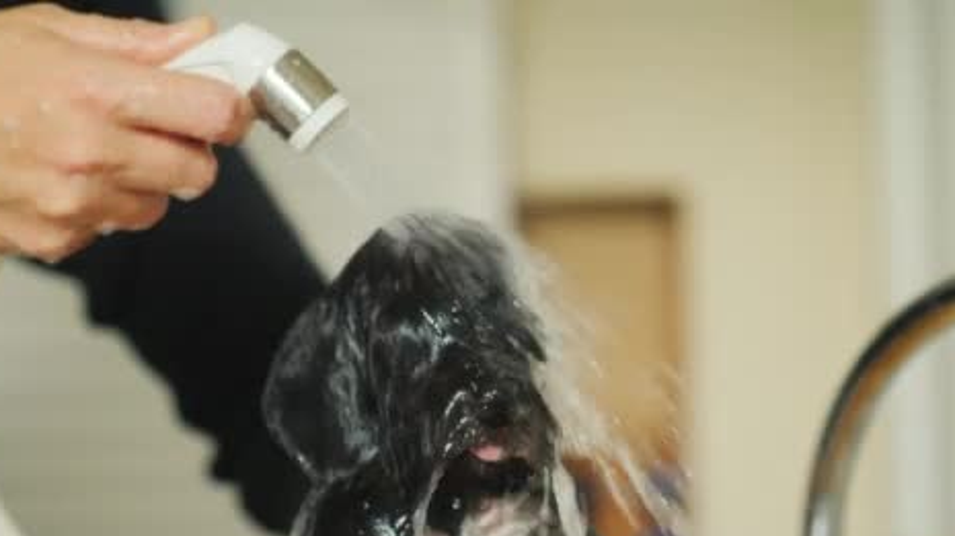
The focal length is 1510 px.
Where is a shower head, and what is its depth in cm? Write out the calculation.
Position in the image: (270, 81)
Edge pixels: (204, 42), (337, 120)
Size in the image = √((337 − 204)² + (120 − 42)²) = 154 px
True size ≈ 8.5 cm
Depth = focal length × true size ÷ size in the image = 1510 × 8.5 ÷ 154 = 83.3 cm
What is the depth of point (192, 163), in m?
0.832
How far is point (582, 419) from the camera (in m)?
0.848
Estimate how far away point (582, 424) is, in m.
0.848
